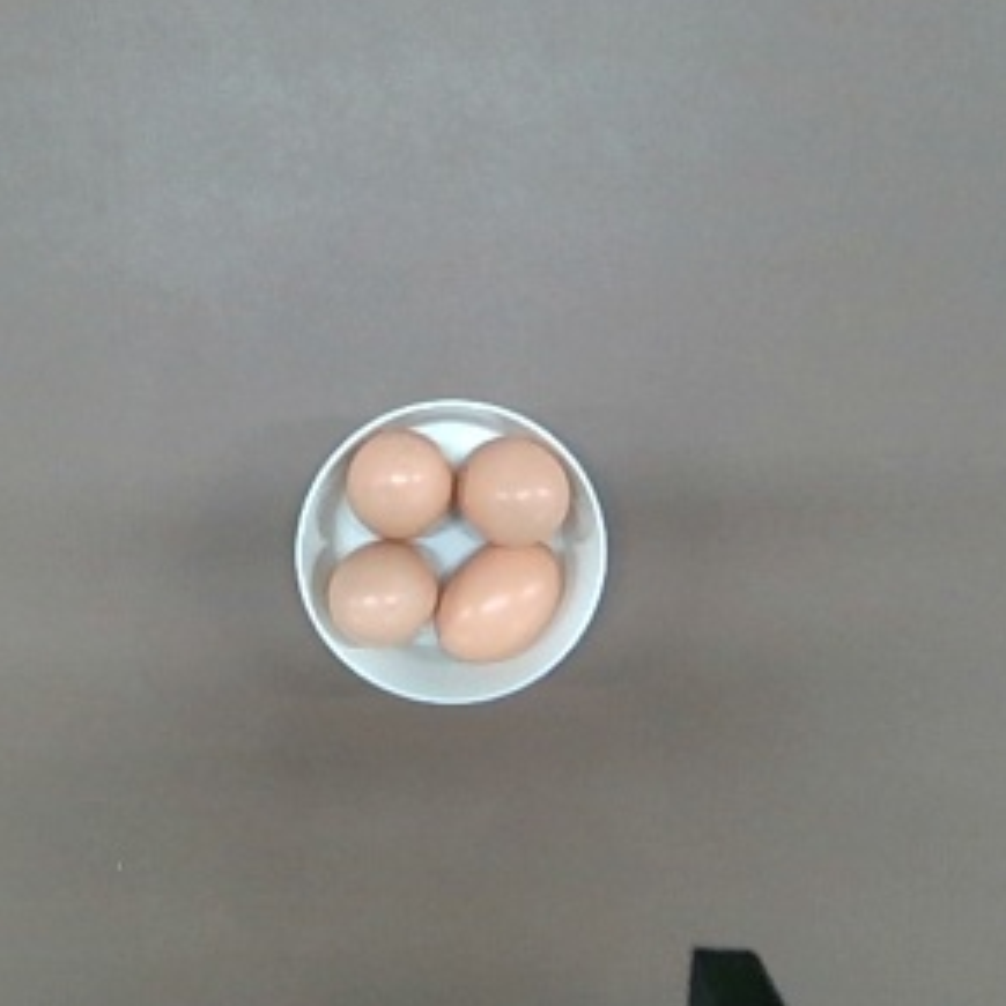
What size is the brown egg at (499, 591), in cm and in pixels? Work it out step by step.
Physical span ≈ 4.4 cm
Edges: (499, 546), (499, 660)
Span in pixels = 660 − 546 = 114 px
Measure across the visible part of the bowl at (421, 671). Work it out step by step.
Physical span ≈ 12.1 cm
Edges: (296, 551), (605, 551)
Span in pixels = 605 − 296 = 309 px
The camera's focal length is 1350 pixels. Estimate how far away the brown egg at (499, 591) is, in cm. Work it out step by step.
Depth = focal length × physical span ÷ span in pixels = 1350 × 4.4 ÷ 114 = 52.1 cm
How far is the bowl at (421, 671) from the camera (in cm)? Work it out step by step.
Depth = focal length × physical span ÷ span in pixels = 1350 × 12.1 ÷ 309 = 52.9 cm
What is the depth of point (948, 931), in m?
0.59
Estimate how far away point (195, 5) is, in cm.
53.2
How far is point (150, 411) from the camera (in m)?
0.56
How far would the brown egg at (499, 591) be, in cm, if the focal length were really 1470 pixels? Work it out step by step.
Depth = focal length × physical span ÷ span in pixels = 1470 × 4.4 ÷ 114 = 56.7 cm
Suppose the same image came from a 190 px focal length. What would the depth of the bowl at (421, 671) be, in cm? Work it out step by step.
Depth = focal length × physical span ÷ span in pixels = 190 × 12.1 ÷ 309 = 7.4 cm
